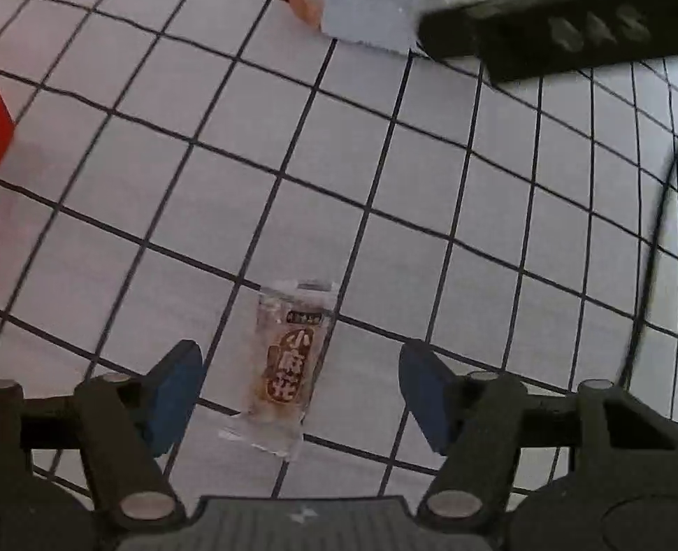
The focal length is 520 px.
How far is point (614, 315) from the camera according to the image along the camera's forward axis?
0.785 ft

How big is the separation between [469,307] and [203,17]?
0.182 meters

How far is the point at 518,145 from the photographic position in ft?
0.821

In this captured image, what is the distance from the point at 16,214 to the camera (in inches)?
6.94

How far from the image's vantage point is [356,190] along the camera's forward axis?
0.716 ft

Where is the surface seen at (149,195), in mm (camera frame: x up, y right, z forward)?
(31, -74, 194)

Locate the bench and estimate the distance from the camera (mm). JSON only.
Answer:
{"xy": [140, 96], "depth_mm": 203}

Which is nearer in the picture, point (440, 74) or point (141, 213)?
point (141, 213)

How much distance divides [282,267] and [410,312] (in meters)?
0.055

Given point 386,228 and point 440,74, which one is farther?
point 440,74

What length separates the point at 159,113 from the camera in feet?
0.667

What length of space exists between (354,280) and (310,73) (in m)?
0.099

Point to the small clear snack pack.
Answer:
(287, 362)

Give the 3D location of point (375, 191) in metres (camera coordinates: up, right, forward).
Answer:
(0.035, 0.016, 0.220)

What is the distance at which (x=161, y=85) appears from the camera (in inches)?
8.16

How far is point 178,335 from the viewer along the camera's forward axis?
7.22 inches

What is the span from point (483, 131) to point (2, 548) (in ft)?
0.825

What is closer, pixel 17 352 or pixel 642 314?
pixel 17 352

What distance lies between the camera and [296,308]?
0.195m
